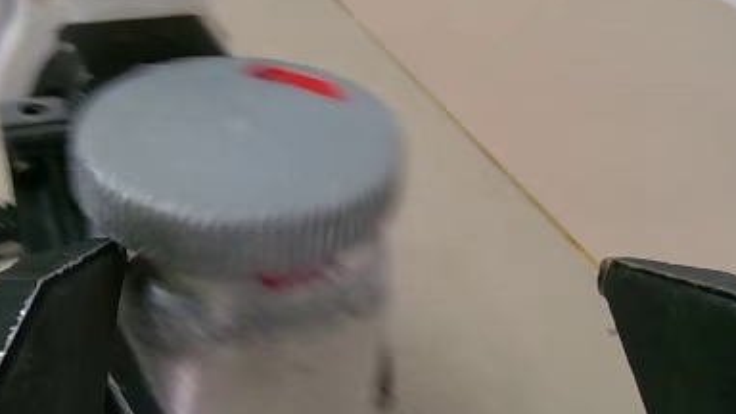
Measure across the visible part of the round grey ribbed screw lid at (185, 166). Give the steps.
Real span ≈ 4.7 cm
Edge pixels: (71, 166), (399, 166)
Span in the image = 399 - 71 = 328 px
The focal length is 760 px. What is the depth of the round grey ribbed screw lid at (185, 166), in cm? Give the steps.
Distance from the camera = focal length × real span / span in the image = 760 × 4.7 / 328 = 10.9 cm
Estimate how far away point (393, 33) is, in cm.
62.9
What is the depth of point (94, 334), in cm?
8.7
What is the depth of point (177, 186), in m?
0.099
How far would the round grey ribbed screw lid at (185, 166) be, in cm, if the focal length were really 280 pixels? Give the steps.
Distance from the camera = focal length × real span / span in the image = 280 × 4.7 / 328 = 4.0 cm
